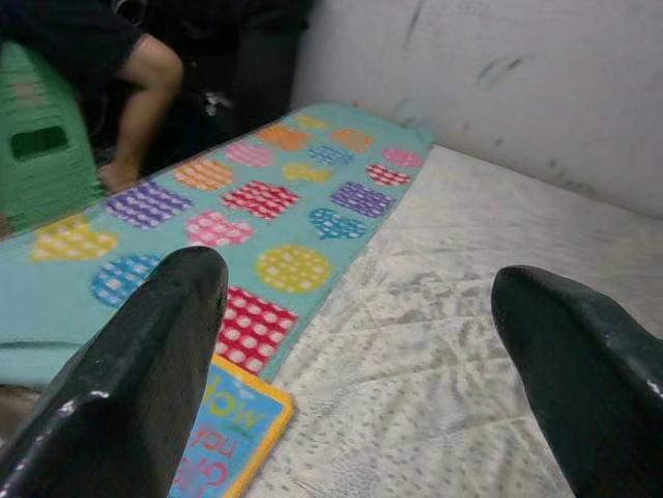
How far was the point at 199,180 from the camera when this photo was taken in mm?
922

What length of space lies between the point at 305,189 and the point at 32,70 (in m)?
0.726

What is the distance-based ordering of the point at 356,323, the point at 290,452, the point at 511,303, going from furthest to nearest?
the point at 356,323
the point at 290,452
the point at 511,303

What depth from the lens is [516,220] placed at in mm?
1089

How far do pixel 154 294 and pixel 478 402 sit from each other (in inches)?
23.42

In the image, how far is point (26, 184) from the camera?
1084 millimetres

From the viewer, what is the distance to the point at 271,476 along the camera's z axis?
0.450 metres

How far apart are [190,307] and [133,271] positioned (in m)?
0.650

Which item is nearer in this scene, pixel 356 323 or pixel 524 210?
pixel 356 323

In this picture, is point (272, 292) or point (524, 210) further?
point (524, 210)

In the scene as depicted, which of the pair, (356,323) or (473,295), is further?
(473,295)

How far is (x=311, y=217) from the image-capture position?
892mm

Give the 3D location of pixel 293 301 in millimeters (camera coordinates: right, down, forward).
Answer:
(-62, 82, 674)

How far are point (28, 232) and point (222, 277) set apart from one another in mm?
741

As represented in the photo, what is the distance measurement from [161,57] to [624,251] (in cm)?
131.4

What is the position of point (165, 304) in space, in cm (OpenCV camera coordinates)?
(-2.8, 0.9, 7.1)

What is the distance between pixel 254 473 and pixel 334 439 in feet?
0.335

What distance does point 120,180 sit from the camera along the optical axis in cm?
126.1

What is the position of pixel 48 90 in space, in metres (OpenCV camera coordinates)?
(-0.722, -0.405, 1.071)

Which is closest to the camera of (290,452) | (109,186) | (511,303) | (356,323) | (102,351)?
(102,351)

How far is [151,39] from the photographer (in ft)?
3.693

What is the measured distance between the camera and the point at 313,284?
2.352 ft

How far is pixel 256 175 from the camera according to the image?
0.989 meters
